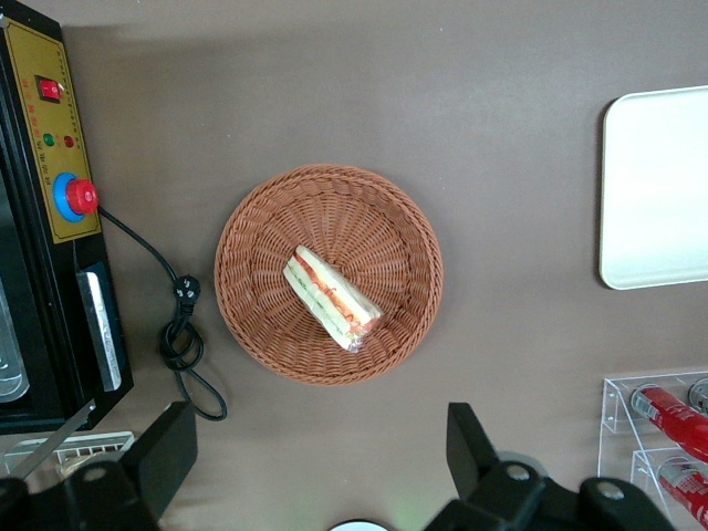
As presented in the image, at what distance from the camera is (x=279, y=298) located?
1.953ft

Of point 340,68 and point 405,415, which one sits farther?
point 405,415

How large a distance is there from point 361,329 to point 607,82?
45.1 cm

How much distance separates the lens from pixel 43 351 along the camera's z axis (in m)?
0.47

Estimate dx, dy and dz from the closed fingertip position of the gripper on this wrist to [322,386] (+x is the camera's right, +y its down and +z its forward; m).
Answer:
(-0.040, 0.122, 0.484)

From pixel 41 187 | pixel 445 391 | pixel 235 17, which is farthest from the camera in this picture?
pixel 445 391

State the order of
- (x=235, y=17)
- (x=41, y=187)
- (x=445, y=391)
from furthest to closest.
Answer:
(x=445, y=391)
(x=235, y=17)
(x=41, y=187)

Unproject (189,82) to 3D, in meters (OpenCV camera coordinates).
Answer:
(-0.212, -0.240, 0.541)

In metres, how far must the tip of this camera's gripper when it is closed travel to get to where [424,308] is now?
0.41

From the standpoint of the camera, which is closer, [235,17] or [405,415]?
[235,17]

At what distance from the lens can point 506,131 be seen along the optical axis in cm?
56.4

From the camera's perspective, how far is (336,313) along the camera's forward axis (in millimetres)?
505

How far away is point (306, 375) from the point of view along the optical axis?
1.906 ft

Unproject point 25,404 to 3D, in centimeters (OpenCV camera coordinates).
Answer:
(-38.0, 15.3, 49.0)

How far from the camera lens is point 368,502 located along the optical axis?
2.296 ft

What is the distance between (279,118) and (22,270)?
1.102 ft

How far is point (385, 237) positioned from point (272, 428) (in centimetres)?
34.6

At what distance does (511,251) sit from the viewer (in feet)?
1.98

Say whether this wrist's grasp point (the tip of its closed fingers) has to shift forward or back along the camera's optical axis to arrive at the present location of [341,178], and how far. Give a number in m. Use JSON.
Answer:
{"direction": "forward", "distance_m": 0.354}

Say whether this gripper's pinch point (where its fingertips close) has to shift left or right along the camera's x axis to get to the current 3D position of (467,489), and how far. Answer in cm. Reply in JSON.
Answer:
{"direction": "right", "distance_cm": 4.3}

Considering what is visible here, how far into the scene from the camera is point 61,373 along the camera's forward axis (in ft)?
1.59

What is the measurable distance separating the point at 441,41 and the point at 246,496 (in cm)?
73.0

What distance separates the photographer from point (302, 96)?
0.55 meters

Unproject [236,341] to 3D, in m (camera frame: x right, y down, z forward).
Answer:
(-0.177, 0.102, 0.627)

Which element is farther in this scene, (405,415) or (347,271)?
(405,415)

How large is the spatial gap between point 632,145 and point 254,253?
1.724 feet

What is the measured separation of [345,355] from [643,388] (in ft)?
1.52
